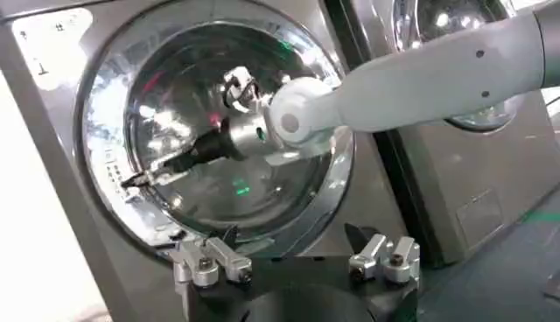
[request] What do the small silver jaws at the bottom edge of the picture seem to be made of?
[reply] Metal
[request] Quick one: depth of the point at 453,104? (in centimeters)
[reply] Approximately 31.0 centimeters.
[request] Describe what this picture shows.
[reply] A white robot arm reaches toward the round glass door of a grey front-loading machine that looks like a washer or dryer, with another similar machine beside it.
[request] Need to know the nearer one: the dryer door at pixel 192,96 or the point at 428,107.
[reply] The point at 428,107.
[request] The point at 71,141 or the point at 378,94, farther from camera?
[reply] The point at 71,141.
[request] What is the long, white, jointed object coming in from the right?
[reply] A robot arm
